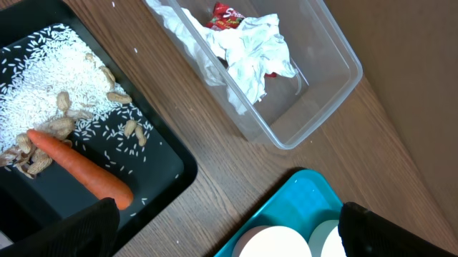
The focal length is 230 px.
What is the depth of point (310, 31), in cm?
35.3
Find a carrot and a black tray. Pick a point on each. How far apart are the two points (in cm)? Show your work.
Carrot: at (101, 182), depth: about 26.3 cm
Black tray: at (41, 200), depth: about 26.4 cm
Gap across the image: about 7.2 cm
Depth gap = 26.4 - 26.3 = 0.1 cm
Straight-line distance = sqrt(gap across the image^2 + depth gap^2) = sqrt(7.2^2 + 0.1^2) = 7.2 cm
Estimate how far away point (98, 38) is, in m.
0.304
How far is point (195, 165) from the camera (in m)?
0.317
